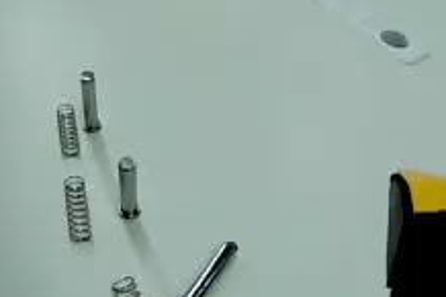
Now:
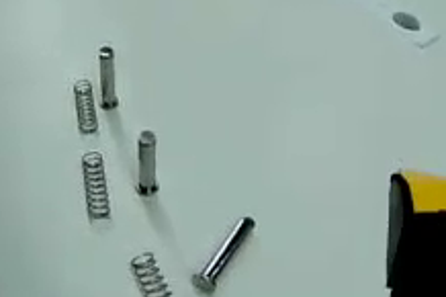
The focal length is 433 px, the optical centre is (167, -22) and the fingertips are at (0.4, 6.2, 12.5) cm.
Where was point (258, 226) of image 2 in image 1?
[241, 250]
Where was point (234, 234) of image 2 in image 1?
[216, 259]
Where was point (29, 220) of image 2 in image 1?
[12, 242]
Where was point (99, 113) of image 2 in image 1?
[81, 137]
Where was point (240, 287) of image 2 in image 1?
out of view
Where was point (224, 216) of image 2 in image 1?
[207, 240]
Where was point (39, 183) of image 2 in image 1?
[25, 202]
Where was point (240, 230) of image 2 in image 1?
[222, 254]
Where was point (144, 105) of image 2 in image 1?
[126, 127]
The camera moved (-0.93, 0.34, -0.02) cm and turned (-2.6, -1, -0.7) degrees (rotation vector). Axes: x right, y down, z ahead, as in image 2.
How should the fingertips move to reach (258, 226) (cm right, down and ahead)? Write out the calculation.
In image 1: (241, 250)
Lens distortion: too large to triangulate
Estimated depth ≈ 25.8 cm
Right of the camera ≈ 6.3 cm
Down from the camera ≈ 17.1 cm
Offset = (right, down, depth) − fingertips = (6.3, 17.1, 25.8) − (0.4, 6.2, 12.5) = (5.9, 10.9, 13.3) cm
Between the fingers? no
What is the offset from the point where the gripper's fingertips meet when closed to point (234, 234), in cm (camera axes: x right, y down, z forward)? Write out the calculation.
In image 1: (216, 259)
Lens distortion: too large to triangulate
Estimated depth ≈ 24.6 cm
Right of the camera ≈ 4.4 cm
Down from the camera ≈ 16.8 cm
Offset = (right, down, depth) − fingertips = (4.4, 16.8, 24.6) − (0.4, 6.2, 12.5) = (4.0, 10.6, 12.1) cm
Between the fingers? no
